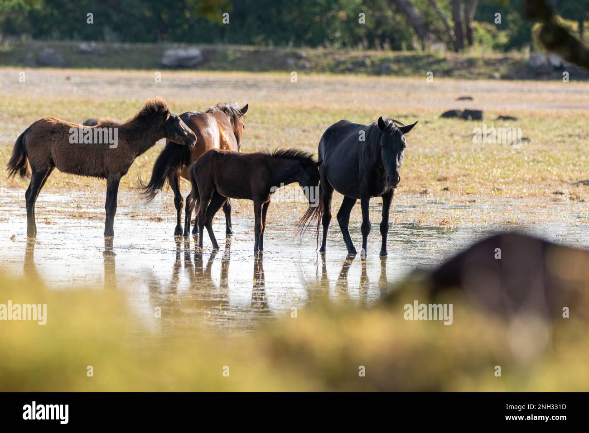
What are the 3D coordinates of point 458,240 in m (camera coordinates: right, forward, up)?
(2.13, 11.85, -0.31)

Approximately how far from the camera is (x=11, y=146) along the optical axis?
68.7 ft

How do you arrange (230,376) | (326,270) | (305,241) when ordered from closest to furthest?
(230,376)
(326,270)
(305,241)

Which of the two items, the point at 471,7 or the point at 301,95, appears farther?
the point at 471,7

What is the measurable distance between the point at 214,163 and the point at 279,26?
44.5 m

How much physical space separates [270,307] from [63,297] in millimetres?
2190

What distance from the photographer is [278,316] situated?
306 inches

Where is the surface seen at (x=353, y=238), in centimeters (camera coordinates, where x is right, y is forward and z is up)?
(79, 1228, -29)

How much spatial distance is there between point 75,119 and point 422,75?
21.6 metres

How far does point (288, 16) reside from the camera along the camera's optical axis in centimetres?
5441

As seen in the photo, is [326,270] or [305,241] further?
[305,241]

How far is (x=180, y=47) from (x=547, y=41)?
142 feet

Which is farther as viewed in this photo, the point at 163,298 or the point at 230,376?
the point at 163,298

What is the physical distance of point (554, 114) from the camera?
96.9 feet

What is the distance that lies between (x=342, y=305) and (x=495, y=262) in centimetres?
273

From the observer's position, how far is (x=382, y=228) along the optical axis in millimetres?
11133

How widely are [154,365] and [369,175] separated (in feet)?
20.1

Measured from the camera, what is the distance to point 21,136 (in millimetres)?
12250

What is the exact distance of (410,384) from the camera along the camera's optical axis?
15.4 ft

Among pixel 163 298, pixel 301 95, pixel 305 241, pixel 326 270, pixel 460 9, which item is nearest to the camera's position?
pixel 163 298

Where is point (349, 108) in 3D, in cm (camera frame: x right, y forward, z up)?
(177, 2964, 350)

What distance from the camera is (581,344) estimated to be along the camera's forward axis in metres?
4.98

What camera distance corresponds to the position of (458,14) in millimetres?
50781
